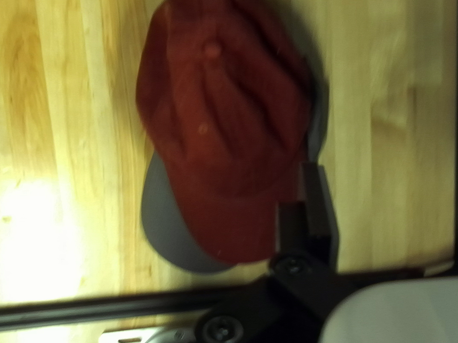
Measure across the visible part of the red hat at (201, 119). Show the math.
Actual size ≈ 16.3 cm
Edges: (139, 111), (305, 133)
Size in the image = sqrt((305 - 139)^2 + (133 - 111)^2) = 167 px
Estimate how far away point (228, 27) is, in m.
0.388
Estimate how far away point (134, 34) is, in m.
0.504
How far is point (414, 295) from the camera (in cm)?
7.4
